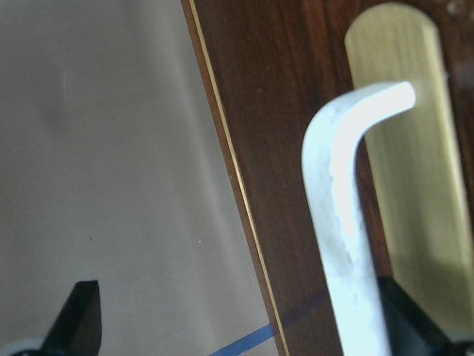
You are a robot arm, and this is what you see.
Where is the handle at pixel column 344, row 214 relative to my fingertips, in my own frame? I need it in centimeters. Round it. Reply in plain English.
Approximately 3 centimetres to the right, 4 centimetres up and 3 centimetres back.
